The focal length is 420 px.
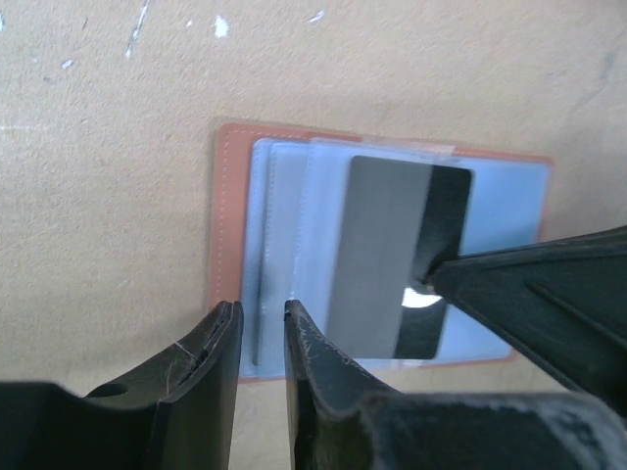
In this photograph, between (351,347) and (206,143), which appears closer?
(206,143)

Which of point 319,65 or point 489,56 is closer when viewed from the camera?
point 319,65

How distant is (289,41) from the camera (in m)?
0.16

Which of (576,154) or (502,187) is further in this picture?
(576,154)

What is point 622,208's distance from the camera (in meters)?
0.24

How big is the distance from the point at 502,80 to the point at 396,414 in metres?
0.20

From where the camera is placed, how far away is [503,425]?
0.03 m

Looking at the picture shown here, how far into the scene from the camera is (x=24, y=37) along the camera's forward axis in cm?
12.7

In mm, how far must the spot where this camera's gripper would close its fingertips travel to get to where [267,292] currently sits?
20

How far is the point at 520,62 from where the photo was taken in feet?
0.64

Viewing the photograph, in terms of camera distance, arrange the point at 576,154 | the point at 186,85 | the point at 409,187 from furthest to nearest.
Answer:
1. the point at 576,154
2. the point at 409,187
3. the point at 186,85

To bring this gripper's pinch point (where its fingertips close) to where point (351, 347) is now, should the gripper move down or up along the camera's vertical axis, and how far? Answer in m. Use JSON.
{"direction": "down", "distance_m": 0.022}

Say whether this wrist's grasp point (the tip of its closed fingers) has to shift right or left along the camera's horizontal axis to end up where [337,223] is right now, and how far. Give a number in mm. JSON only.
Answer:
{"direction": "right", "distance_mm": 28}

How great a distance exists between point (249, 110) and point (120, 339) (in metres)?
0.10

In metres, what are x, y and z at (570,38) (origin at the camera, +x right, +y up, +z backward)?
(0.119, 0.091, -0.203)

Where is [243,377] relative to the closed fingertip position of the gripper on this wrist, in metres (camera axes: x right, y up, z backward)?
(-0.011, -0.033, -0.026)

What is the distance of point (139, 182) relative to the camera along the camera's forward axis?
0.15 m

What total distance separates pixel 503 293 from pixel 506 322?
1.2 centimetres

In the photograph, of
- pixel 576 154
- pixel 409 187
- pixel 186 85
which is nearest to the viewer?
pixel 186 85

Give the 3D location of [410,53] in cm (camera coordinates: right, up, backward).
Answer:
(4.0, 7.4, -17.6)

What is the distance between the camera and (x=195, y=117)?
0.15m

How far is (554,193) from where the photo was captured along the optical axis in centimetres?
21.7

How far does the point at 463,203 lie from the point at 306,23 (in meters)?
0.10

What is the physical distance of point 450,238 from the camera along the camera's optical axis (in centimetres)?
18.6

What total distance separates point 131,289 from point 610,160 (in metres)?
0.24

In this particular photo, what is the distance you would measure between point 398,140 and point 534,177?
0.07 m

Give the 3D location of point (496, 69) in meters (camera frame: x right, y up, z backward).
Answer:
(0.080, 0.073, -0.192)
